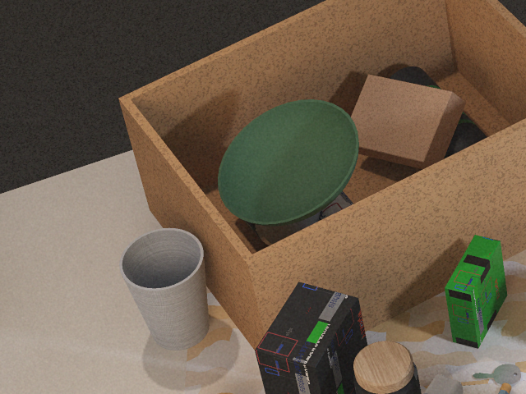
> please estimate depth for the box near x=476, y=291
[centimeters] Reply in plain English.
The depth at the box near x=476, y=291 is 229 cm.
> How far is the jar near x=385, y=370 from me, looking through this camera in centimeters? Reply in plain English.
The distance between the camera and the jar near x=385, y=370 comes out to 213 cm.
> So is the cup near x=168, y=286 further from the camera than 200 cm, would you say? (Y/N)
Y
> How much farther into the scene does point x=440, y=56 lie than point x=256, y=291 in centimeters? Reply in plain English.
With point x=256, y=291 set to zero depth, point x=440, y=56 sits at 36 cm.
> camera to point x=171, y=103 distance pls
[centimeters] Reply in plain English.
Measured from the camera, point x=171, y=103 is 246 cm away.
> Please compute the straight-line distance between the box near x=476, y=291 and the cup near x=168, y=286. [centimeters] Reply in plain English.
Between the box near x=476, y=291 and the cup near x=168, y=286, the distance is 34 cm.
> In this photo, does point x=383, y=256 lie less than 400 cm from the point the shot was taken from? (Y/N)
Y
